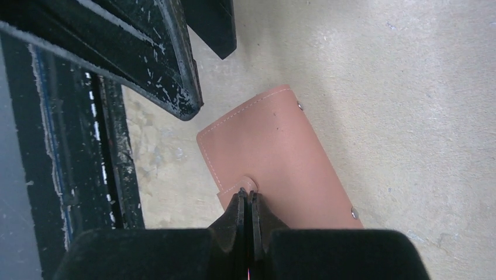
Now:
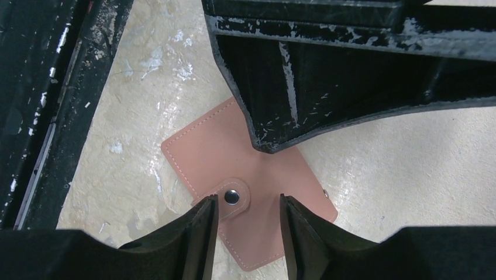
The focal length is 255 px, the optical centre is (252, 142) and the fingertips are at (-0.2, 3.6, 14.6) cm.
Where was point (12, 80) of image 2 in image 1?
[93, 214]
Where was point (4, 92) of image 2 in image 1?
[92, 223]
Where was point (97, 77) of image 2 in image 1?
[134, 186]
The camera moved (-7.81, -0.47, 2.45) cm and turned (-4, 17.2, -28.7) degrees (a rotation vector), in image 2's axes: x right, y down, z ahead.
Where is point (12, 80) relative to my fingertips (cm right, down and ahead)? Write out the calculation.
Same point in image 1: (93, 214)
Lens distortion: small
Corrected for the turn = (93, 214) rotated by (4, -17.2, 28.7) degrees = (-56, 82)
Shift in x = -56 − 12 = -68 px
Pixels from centre = -56 − 252 = -308 px
Depth = (focal length × move right − pixels from centre × move ahead) ÷ shift = (255 × (-7.81) − (-308) × 2.45) ÷ (-68) = (-1991.55 − (-754.6)) ÷ (-68) = -1236.95 ÷ (-68) = 18.2 cm
Right of the camera ≈ -17.4 cm
Down from the camera ≈ -4.5 cm
Offset = (right, down, depth) − fingertips = (-17.4, -4.5, 18.2) − (-0.2, 3.6, 14.6) = (-17.2, -8.1, 3.6) cm
Is that point where the fingertips would close? no
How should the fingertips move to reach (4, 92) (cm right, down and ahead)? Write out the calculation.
Same point in image 1: (92, 223)
Lens distortion: small
Corrected for the turn = (92, 223) rotated by (4, -17.2, 28.7) degrees = (-63, 92)
Shift in x = -63 − 4 = -67 px
Pixels from centre = -63 − 252 = -315 px
Depth = (focal length × move right − pixels from centre × move ahead) ÷ shift = (255 × (-7.81) − (-315) × 2.45) ÷ (-67) = (-1991.55 − (-771.75)) ÷ (-67) = -1219.8 ÷ (-67) = 18.2 cm
Right of the camera ≈ -18.0 cm
Down from the camera ≈ -3.7 cm
Offset = (right, down, depth) − fingertips = (-18.0, -3.7, 18.2) − (-0.2, 3.6, 14.6) = (-17.8, -7.3, 3.6) cm
Is that point where the fingertips would close? no
